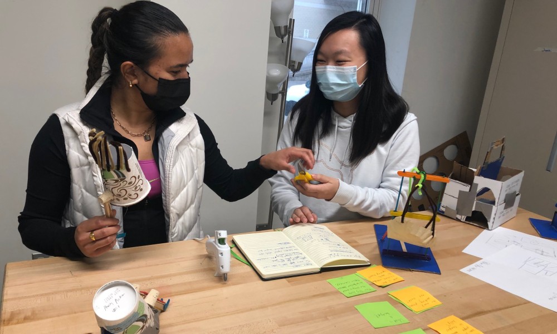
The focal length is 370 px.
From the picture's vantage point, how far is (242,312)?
821mm

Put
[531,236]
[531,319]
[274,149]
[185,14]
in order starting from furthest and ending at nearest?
1. [274,149]
2. [185,14]
3. [531,236]
4. [531,319]

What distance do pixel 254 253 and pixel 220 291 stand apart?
0.63 ft

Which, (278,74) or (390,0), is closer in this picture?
(278,74)

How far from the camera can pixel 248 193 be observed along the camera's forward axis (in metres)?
1.44

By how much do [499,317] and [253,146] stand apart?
150 centimetres

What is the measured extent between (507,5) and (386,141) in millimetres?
1628

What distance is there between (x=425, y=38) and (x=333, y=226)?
72.9 inches

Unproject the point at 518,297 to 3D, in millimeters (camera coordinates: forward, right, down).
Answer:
(974, 640, 349)

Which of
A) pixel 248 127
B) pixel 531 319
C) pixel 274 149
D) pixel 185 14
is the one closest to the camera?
pixel 531 319

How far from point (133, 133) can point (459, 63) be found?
244cm

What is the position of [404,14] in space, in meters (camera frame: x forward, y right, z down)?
(2.54, 0.87, -1.06)

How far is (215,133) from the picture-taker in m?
2.01

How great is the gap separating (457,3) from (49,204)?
2.74 meters

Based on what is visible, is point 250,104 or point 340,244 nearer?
point 340,244

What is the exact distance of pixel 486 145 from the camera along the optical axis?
2.51 m

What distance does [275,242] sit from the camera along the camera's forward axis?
1141mm

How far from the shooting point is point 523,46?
2.26m

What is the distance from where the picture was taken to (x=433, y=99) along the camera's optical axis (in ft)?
8.87

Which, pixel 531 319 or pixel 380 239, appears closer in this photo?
pixel 531 319

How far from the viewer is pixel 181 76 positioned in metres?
1.16

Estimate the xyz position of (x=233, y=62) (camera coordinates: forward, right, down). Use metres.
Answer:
(1.93, -0.24, -0.56)

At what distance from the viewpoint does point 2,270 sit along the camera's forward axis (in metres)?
1.90
